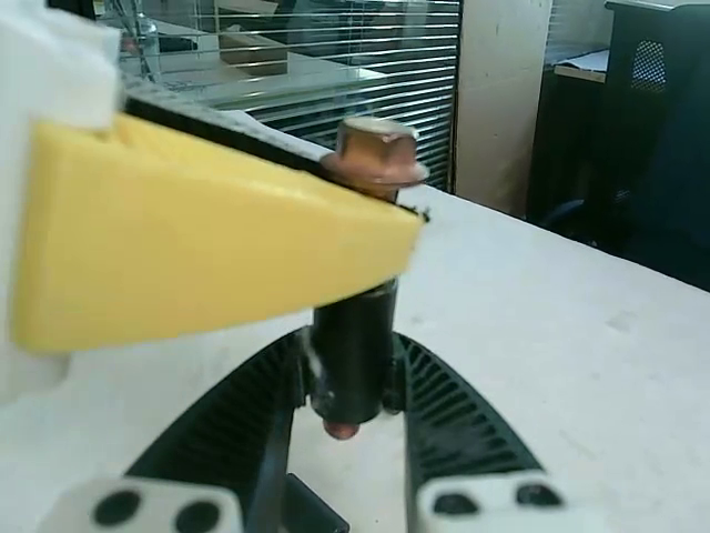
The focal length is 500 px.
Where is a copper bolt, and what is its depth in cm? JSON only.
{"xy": [373, 160], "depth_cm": 9.8}
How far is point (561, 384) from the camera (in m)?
0.296
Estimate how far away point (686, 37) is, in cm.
53.7
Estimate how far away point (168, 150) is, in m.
0.065
